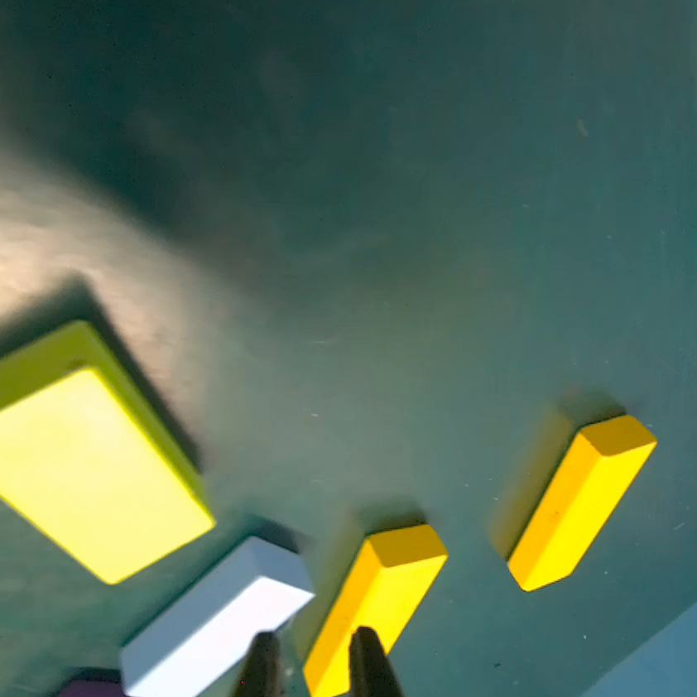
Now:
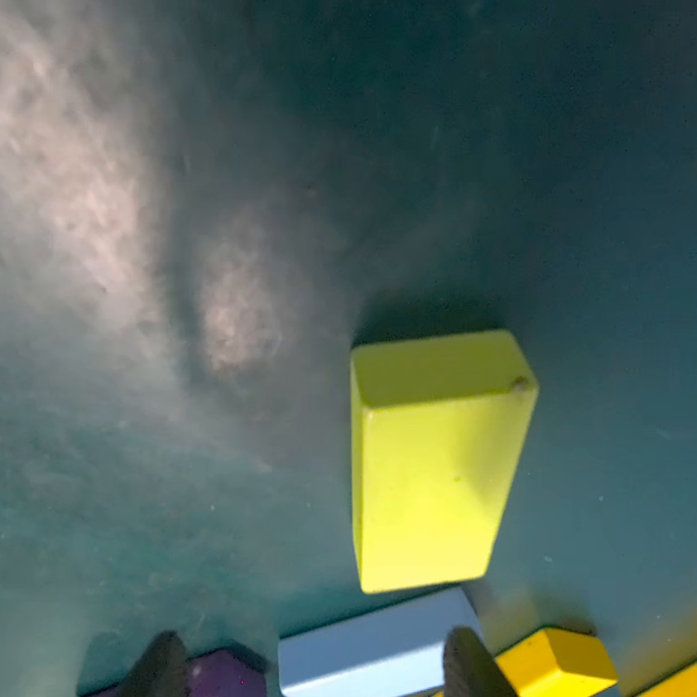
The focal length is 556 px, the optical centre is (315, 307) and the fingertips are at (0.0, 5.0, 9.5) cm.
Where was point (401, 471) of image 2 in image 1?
[32, 478]
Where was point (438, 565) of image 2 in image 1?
[164, 537]
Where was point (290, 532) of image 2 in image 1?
[38, 558]
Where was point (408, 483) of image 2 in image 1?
[50, 484]
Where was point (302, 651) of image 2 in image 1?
[135, 652]
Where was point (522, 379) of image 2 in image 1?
[80, 361]
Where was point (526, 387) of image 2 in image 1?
[87, 366]
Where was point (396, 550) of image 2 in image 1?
[104, 542]
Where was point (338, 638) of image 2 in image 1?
[162, 626]
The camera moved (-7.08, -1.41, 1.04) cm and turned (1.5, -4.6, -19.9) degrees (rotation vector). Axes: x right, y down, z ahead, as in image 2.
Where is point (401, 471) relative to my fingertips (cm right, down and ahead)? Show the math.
In image 1: (32, 478)
Lens distortion: small
Corrected for the turn = (32, 478) rotated by (-1.5, 4.6, 19.9) degrees = (42, 391)
Shift in x = 42 − 401 = -359 px
Pixels from centre = 42 − 315 = -273 px
Depth = (focal length × move right − pixels from centre × move ahead) / shift = (556 × (-7.08) − (-273) × 1.04) / (-359) = (-3936.48 − (-283.92)) / (-359) = -3652.56 / (-359) = 10.2 cm
Right of the camera ≈ 1.6 cm
Down from the camera ≈ 2.8 cm
Offset = (right, down, depth) − fingertips = (1.6, 2.8, 10.2) − (0.0, 5.0, 9.5) = (1.6, -2.2, 0.7) cm
If I closed now, would that point be between the fingertips? no
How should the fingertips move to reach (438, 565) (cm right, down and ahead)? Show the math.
In image 1: (164, 537)
Lens distortion: small
Corrected for the turn = (164, 537) rotated by (-1.5, 4.6, 19.9) degrees = (139, 491)
Shift in x = 139 − 438 = -299 px
Pixels from centre = 139 − 315 = -176 px
Depth = (focal length × move right − pixels from centre × move ahead) / shift = (556 × (-7.08) − (-176) × 1.04) / (-299) = (-3936.48 − (-183.04)) / (-299) = -3753.44 / (-299) = 12.6 cm
Right of the camera ≈ 2.8 cm
Down from the camera ≈ 5.5 cm
Offset = (right, down, depth) − fingertips = (2.8, 5.5, 12.6) − (0.0, 5.0, 9.5) = (2.8, 0.5, 3.1) cm
If I closed now, would that point be between the fingertips? no
